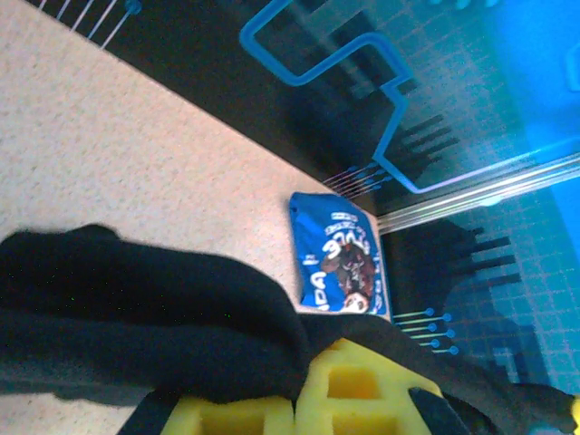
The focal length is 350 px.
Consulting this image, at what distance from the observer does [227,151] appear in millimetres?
606

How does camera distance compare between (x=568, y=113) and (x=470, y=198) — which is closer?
(x=568, y=113)

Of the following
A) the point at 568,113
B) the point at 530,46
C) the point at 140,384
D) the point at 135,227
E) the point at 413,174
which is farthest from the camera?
the point at 413,174

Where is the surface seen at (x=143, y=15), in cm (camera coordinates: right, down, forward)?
(-18.3, -25.2, 43.7)

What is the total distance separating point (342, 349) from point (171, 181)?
462mm

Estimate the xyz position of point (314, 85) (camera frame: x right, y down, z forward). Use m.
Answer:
(0.038, -0.207, 0.555)

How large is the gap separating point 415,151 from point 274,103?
32.1 cm

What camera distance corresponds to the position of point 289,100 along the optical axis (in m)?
0.58

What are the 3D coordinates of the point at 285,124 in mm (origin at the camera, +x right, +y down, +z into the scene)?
(-7, -166, 634)

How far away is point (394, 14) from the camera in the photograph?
17.73 inches

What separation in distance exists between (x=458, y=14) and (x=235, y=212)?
0.42 meters

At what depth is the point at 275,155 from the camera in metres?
0.71

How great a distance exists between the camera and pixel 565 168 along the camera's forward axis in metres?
0.74

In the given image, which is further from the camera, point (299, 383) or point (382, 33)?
point (382, 33)

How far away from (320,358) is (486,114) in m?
0.69

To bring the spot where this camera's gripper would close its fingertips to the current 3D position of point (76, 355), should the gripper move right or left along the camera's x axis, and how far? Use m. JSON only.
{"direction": "left", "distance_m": 0.039}

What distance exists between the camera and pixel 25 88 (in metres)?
0.38

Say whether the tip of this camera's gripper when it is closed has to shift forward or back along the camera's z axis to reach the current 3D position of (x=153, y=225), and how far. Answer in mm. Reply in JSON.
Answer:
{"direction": "forward", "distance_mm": 362}

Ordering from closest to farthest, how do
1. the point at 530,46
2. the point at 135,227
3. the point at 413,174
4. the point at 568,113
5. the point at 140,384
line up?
the point at 140,384
the point at 135,227
the point at 530,46
the point at 568,113
the point at 413,174

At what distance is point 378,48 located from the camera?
1.626 ft

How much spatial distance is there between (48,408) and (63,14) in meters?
0.44

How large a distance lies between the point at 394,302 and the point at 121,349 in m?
0.94

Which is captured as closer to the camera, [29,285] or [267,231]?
[29,285]

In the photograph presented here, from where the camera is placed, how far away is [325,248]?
66.3 centimetres

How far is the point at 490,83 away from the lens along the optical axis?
56.2 centimetres

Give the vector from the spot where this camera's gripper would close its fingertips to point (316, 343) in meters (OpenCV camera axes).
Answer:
(0.005, -0.006, -0.014)

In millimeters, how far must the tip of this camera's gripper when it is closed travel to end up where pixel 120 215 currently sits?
391
